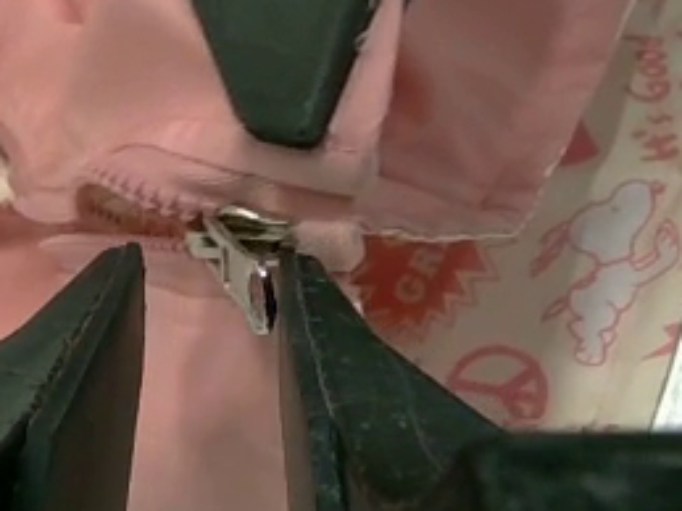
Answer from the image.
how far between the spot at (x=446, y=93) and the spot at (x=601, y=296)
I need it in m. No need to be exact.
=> 0.08 m
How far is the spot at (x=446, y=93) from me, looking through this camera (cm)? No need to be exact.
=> 32 cm
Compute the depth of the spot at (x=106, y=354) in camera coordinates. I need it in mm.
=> 115 mm
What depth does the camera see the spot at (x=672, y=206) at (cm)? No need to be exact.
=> 34 cm
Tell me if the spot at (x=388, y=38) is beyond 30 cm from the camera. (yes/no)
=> No
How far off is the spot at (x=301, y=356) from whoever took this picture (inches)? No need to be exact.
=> 4 in
